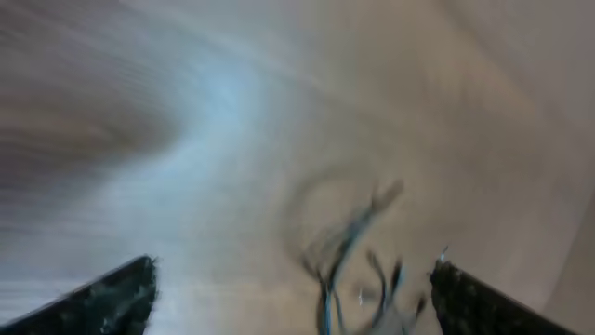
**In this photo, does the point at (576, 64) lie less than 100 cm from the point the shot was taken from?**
yes

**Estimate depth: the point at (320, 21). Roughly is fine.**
29 cm

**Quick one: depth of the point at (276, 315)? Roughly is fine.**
34 cm

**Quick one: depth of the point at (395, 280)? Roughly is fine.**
45 cm

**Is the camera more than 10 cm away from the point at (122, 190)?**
yes

